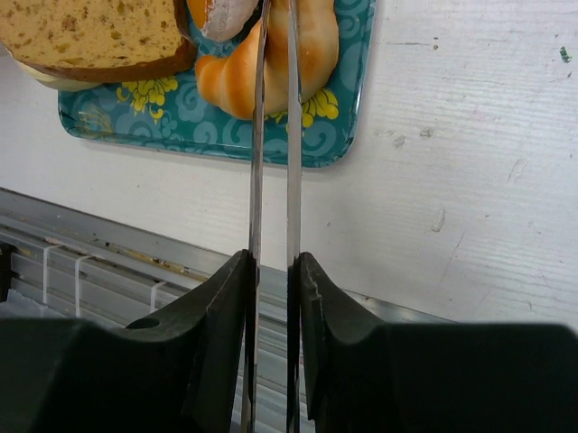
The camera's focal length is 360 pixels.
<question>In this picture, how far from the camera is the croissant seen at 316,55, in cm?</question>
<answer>roughly 18.9 cm</answer>
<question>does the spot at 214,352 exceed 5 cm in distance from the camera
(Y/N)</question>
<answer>Y</answer>
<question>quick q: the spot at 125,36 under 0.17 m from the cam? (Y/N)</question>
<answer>N</answer>
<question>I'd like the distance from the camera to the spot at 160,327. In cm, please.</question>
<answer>roughly 7.2 cm</answer>
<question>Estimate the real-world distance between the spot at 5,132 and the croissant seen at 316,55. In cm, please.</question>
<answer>roughly 36.1 cm</answer>
